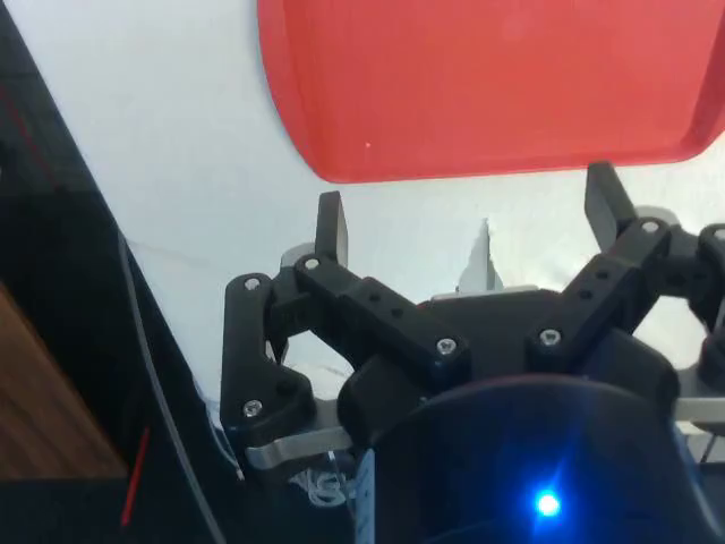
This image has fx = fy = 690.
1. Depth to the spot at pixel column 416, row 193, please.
67.1 cm
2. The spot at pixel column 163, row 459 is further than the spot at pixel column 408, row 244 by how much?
54.0 cm
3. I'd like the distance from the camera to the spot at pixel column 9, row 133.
154.5 cm
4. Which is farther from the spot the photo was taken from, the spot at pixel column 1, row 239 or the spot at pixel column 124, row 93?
the spot at pixel column 1, row 239
